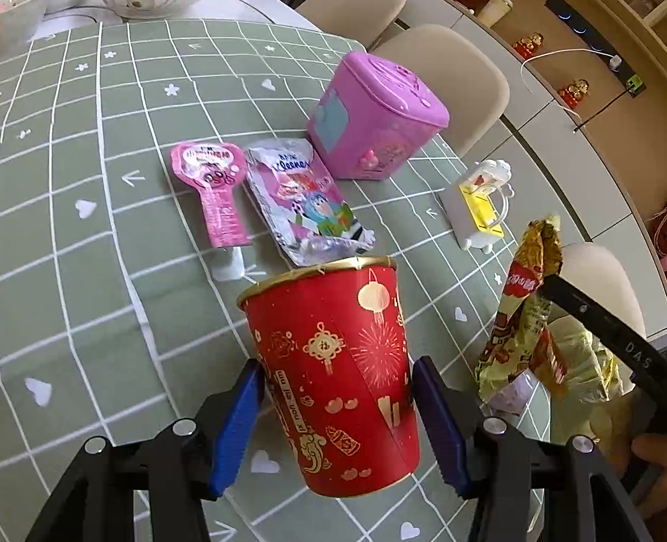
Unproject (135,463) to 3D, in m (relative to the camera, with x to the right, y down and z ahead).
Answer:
(-0.053, 0.050, 0.061)

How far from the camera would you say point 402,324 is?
0.113 meters

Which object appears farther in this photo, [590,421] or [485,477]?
[590,421]

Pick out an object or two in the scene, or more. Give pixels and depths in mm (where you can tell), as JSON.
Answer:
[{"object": "red paper cup", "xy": [334, 367], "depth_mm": 97}, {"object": "pink toy box", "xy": [376, 118], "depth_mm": 200}, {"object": "crumpled tissue pack", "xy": [303, 197], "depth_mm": 213}, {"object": "pink spoon-shaped packet", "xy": [213, 186], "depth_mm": 180}, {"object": "green checked tablecloth", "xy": [54, 216]}]

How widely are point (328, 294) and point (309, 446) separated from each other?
0.054 m

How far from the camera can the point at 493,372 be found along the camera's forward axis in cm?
20.7

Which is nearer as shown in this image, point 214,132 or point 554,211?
point 214,132

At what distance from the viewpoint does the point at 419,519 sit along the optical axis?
15.6cm

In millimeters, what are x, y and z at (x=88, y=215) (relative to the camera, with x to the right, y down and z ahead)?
(-145, -35, 147)

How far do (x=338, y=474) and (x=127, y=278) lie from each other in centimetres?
14.1

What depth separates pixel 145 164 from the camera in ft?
0.592

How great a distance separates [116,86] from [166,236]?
0.171 meters

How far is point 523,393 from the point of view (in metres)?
0.257

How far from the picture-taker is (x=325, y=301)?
0.098 m

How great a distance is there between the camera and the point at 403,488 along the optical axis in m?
0.163

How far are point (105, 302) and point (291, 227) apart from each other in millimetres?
118

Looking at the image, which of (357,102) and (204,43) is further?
(204,43)

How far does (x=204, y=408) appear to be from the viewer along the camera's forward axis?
8.4 cm
